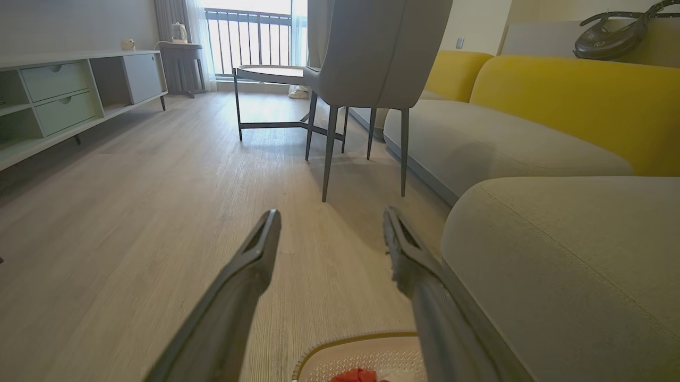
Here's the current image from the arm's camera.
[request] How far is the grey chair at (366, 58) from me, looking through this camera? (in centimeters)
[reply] 89.9 centimeters.
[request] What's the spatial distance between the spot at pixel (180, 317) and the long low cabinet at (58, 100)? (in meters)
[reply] 1.392 meters.
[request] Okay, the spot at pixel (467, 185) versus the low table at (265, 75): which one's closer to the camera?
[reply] The spot at pixel (467, 185).
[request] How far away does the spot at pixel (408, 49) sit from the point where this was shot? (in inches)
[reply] 35.4 inches.
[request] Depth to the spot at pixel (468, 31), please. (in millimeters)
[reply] 2308 millimeters.
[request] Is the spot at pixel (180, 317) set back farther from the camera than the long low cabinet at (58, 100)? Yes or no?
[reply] No.
